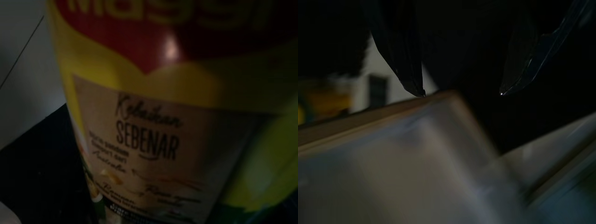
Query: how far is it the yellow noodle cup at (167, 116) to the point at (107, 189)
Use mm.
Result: ~36 mm
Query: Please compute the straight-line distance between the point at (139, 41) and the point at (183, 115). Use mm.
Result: ~22 mm
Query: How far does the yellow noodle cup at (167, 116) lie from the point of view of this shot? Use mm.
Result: ~52 mm
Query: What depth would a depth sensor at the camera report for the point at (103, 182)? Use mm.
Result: ~67 mm
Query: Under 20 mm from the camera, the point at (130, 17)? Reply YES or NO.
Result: NO
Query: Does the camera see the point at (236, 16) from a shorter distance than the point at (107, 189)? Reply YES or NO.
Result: YES
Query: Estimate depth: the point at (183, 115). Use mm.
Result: ~51 mm
